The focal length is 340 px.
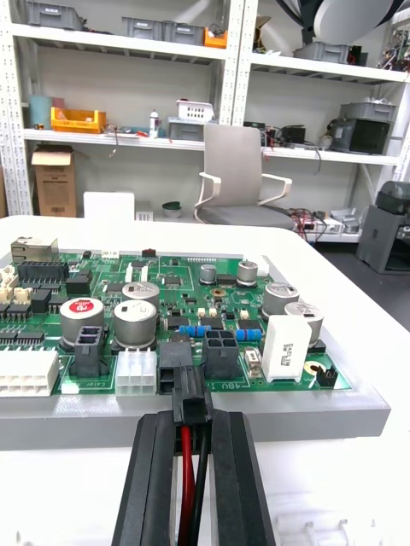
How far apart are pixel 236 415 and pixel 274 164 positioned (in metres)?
2.965

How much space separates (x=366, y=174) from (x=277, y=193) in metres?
0.926

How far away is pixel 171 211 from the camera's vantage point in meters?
2.779

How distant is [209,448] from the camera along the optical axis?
0.328ft

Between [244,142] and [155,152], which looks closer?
[244,142]

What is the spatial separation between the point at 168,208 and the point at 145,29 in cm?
122.5

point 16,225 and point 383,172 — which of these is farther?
point 383,172

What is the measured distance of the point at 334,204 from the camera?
10.268ft

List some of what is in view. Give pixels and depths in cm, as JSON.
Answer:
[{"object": "edge socket", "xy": [175, 357], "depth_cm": 12.2}]

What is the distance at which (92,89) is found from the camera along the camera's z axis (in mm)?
2512

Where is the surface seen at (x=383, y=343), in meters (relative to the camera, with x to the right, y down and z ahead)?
(0.234, 0.093, 0.430)

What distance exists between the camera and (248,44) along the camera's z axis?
86.15 inches

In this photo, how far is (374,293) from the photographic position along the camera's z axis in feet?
7.267

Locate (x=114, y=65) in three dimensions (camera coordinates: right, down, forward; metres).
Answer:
(-0.648, -1.539, 2.467)

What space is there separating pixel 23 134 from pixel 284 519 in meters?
2.514

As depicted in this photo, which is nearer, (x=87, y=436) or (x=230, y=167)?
(x=87, y=436)

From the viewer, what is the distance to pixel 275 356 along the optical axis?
12.8 centimetres

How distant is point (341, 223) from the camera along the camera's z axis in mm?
2880
